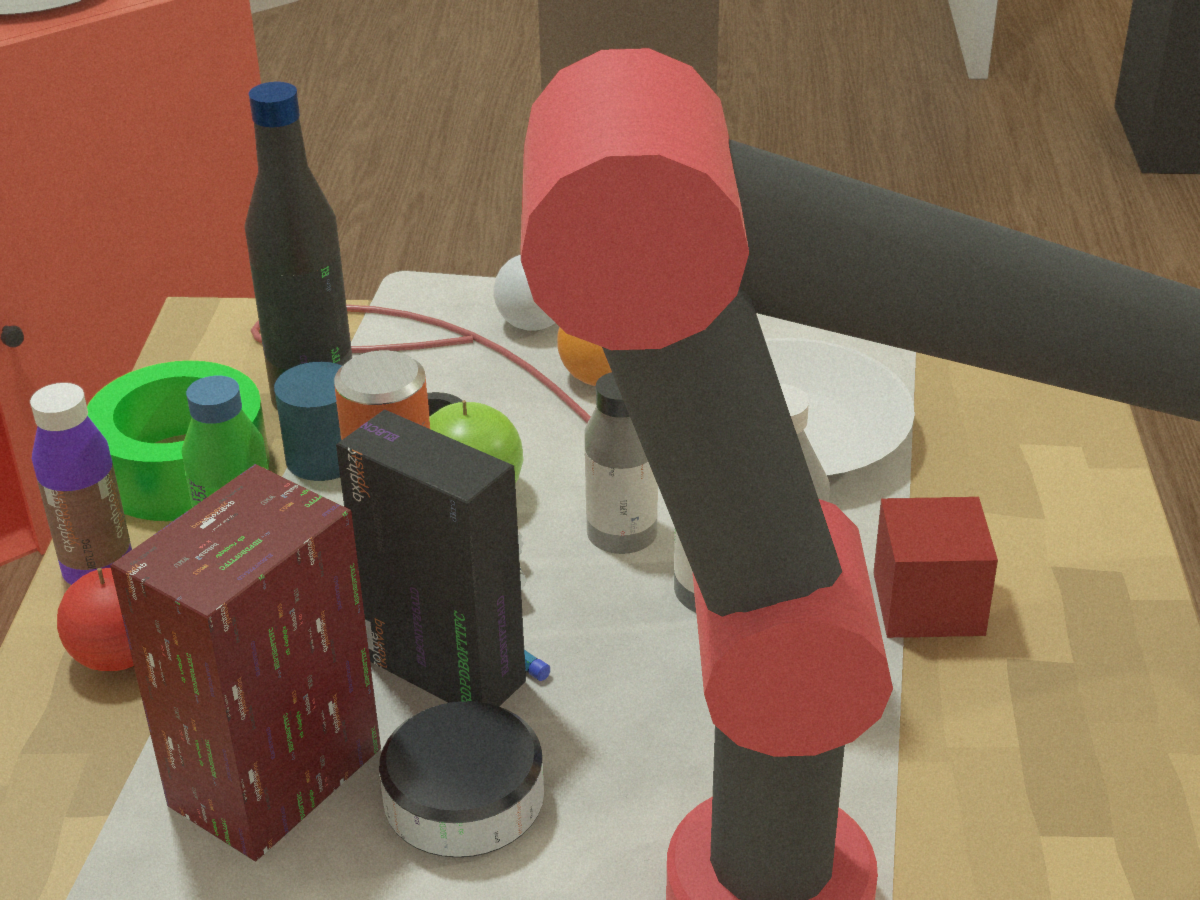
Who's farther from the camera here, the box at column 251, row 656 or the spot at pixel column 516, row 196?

It would be the spot at pixel column 516, row 196.

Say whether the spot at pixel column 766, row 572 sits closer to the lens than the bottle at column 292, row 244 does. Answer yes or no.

Yes.

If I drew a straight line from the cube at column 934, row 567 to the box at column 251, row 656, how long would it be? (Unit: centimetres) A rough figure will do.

It comes to 39 centimetres.

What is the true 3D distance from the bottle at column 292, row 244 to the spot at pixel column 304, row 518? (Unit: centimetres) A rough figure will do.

33 centimetres or so.

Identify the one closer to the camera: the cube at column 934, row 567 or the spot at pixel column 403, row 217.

The nearer one is the cube at column 934, row 567.

